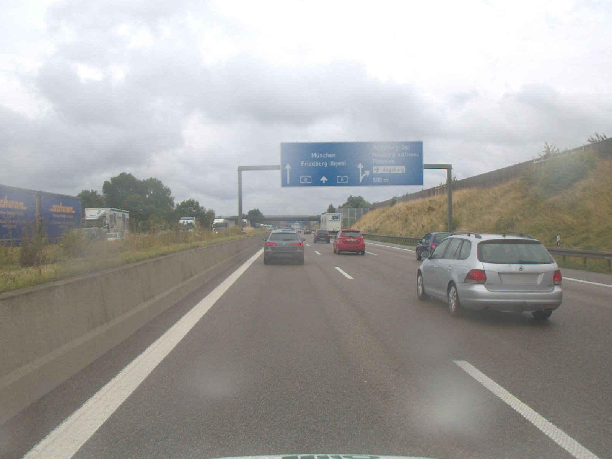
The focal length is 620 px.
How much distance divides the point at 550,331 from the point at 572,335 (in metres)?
0.31

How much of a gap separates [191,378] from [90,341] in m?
1.35

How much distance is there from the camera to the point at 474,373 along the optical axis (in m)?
6.66

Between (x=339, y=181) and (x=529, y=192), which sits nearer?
(x=529, y=192)

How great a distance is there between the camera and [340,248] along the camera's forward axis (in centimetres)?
3669

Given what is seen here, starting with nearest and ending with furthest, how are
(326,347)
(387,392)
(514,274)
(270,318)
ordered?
(387,392), (326,347), (514,274), (270,318)

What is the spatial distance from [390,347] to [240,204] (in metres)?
53.4

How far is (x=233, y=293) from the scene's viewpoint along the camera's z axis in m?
14.3

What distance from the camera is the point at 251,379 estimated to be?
20.8ft

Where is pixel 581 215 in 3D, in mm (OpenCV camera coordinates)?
(17494, -851, 39443)

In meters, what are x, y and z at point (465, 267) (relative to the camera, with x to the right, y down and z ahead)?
(2.71, 0.62, 10.55)

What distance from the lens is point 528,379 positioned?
644cm

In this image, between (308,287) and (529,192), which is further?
(529,192)

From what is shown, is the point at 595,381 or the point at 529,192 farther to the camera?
the point at 529,192

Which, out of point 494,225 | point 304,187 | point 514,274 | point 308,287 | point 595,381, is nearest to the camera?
point 595,381

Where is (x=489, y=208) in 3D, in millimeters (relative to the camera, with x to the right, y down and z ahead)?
(18286, -1997, 61806)

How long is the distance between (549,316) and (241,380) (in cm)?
500

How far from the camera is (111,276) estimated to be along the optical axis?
26.9ft

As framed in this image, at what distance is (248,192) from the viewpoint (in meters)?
60.9

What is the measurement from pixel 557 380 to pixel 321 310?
575 centimetres

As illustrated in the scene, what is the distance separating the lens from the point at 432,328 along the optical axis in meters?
9.71

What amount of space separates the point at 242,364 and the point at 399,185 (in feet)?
182

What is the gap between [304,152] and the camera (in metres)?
61.0
